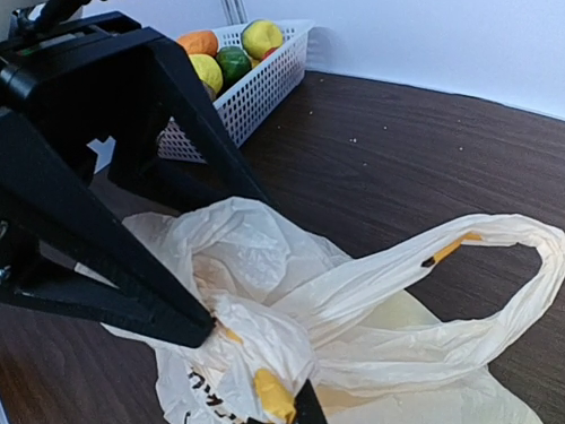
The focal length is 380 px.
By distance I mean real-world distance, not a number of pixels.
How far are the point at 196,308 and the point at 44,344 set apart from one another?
1.218 ft

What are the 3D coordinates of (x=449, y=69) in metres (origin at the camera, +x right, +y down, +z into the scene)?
(0.260, -0.219, 0.530)

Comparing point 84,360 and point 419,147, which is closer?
point 84,360

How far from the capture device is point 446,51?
20.19 inches

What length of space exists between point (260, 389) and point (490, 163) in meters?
0.412

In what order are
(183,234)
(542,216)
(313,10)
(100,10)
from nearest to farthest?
1. (183,234)
2. (542,216)
3. (100,10)
4. (313,10)

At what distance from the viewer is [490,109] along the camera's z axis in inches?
18.78

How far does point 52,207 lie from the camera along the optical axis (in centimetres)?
7.5

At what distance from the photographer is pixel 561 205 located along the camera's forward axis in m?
0.326

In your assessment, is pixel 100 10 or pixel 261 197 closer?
pixel 261 197

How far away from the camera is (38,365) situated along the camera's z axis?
12.97 inches

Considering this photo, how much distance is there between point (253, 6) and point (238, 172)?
2.346 feet

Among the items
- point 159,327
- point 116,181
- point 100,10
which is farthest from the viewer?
point 100,10

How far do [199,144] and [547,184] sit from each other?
1.274ft

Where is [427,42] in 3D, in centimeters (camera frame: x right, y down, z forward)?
(22.6, -26.1, 52.6)

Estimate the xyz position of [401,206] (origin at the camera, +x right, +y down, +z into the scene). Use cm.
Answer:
(12.4, -0.5, 38.6)

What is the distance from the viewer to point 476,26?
455 millimetres

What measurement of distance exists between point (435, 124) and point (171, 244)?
1.482ft

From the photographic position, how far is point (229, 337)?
9.7 centimetres

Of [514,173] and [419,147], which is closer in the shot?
[514,173]

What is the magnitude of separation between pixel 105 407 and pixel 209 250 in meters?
0.265

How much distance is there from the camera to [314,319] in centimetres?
12.1

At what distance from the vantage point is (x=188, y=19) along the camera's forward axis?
69.8 centimetres
